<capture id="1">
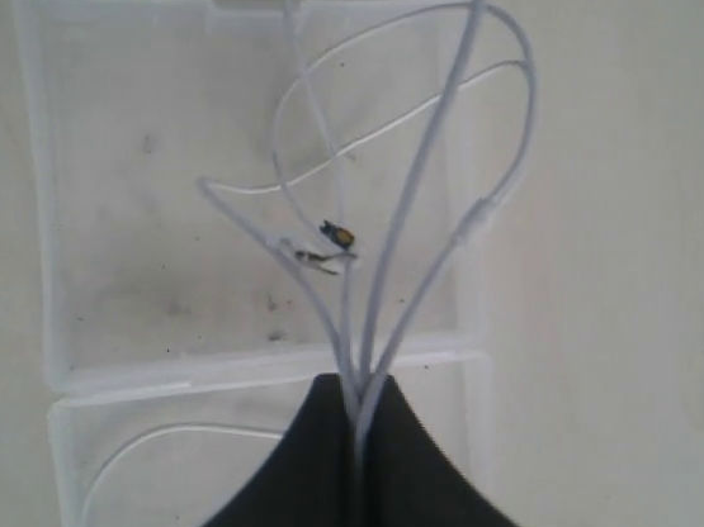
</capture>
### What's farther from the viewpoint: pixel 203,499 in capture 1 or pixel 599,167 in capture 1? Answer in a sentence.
Depth comparison of pixel 203,499 in capture 1 and pixel 599,167 in capture 1: the farther is pixel 599,167 in capture 1.

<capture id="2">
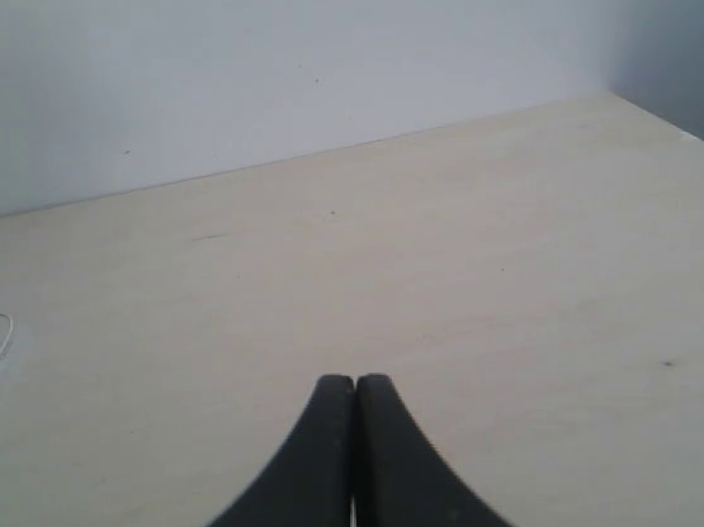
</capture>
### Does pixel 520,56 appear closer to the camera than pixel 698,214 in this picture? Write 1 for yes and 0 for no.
0

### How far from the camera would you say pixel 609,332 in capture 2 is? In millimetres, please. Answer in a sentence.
Seen from the camera, pixel 609,332 in capture 2 lies at a depth of 401 millimetres.

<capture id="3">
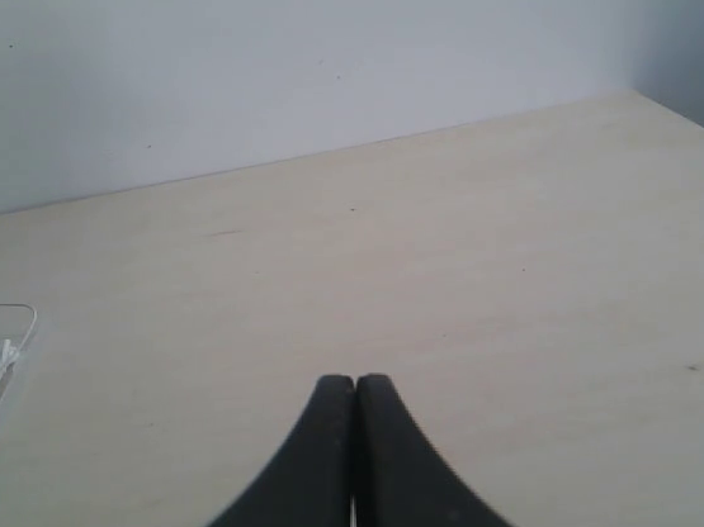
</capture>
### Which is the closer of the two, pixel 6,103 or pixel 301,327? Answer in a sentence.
Between pixel 6,103 and pixel 301,327, the lens is nearest to pixel 301,327.

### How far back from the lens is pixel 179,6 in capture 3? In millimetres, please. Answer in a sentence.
Relative to the camera, pixel 179,6 in capture 3 sits at a depth of 588 millimetres.

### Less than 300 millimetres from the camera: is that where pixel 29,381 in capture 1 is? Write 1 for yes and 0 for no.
1

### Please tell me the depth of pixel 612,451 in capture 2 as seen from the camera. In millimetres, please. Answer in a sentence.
The estimated depth of pixel 612,451 in capture 2 from the camera is 328 millimetres.

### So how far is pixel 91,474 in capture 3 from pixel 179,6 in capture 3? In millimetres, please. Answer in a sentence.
Between pixel 91,474 in capture 3 and pixel 179,6 in capture 3, the distance is 427 millimetres.

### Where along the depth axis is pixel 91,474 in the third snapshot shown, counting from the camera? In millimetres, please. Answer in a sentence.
Pixel 91,474 in the third snapshot shown has a depth from the camera of 363 millimetres.

